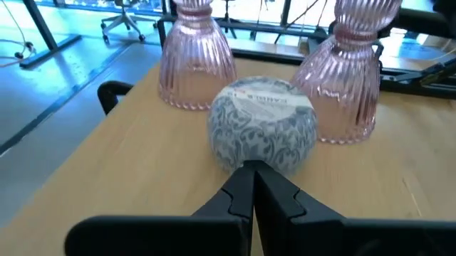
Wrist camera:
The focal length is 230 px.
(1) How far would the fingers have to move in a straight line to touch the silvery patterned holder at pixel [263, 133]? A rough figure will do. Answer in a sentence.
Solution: The gap from the gripper tips to the silvery patterned holder at pixel [263, 133] is around 2 cm.
